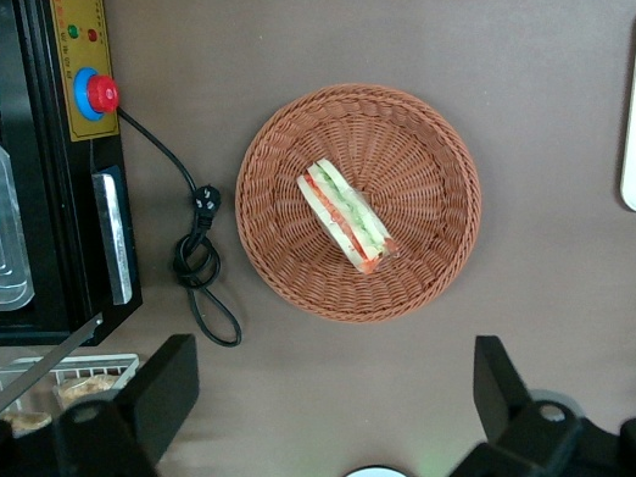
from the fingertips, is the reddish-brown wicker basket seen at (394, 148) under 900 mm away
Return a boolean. true
